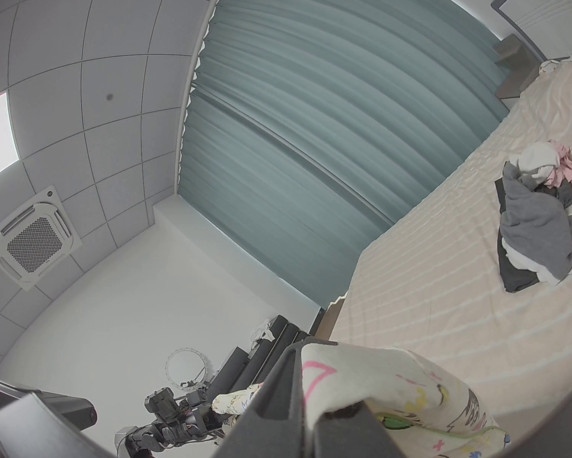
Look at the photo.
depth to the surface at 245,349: 2.25 metres
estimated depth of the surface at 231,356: 1.89 metres
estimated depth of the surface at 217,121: 1.94 metres
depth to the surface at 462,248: 0.56 metres
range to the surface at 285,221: 2.20 metres
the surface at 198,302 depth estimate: 2.41 metres
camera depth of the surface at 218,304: 2.49 metres
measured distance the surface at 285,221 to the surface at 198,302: 1.59 metres
